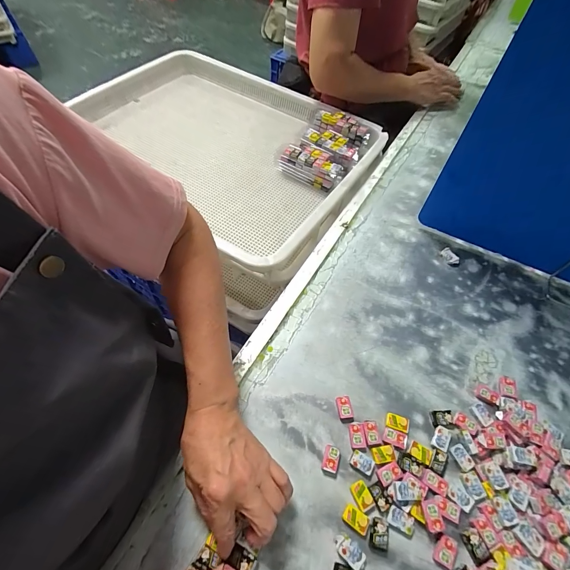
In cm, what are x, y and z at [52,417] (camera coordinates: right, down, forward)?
(-14.5, 8.3, 19.6)

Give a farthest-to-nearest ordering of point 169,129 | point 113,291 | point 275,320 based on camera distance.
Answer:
point 169,129 → point 275,320 → point 113,291

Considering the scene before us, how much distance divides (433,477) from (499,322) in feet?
0.836

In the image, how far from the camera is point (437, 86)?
752mm

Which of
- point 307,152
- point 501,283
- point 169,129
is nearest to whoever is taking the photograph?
point 501,283

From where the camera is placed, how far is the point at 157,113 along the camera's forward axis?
79.6 centimetres

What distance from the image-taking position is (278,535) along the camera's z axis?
0.320 m

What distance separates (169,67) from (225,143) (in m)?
0.290

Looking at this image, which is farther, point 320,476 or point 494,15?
point 494,15

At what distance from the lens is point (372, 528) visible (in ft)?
1.043

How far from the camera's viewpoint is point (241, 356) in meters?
0.419

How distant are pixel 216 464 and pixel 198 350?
10.9 centimetres

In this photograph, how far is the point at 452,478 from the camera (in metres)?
0.346

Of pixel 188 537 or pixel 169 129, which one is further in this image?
pixel 169 129

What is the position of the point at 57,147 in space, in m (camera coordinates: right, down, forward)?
(-0.151, -0.092, 0.213)

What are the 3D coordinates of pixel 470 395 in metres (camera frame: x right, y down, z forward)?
(0.245, 0.146, 0.403)

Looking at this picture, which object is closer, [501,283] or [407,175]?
[501,283]

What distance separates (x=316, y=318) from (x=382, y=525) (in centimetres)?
25.1

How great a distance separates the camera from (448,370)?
0.421 meters

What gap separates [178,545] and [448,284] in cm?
49.4

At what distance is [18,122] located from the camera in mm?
194

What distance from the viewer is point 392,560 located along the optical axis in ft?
1.011

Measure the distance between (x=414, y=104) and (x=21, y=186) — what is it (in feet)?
2.757
